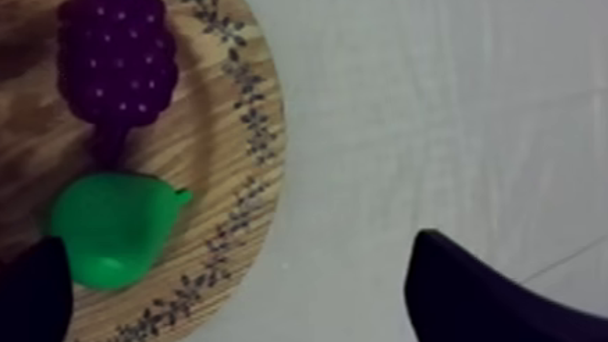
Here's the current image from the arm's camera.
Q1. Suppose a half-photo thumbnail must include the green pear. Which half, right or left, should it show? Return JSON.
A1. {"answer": "left"}

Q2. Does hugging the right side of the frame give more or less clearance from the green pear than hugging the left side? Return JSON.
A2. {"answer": "more"}

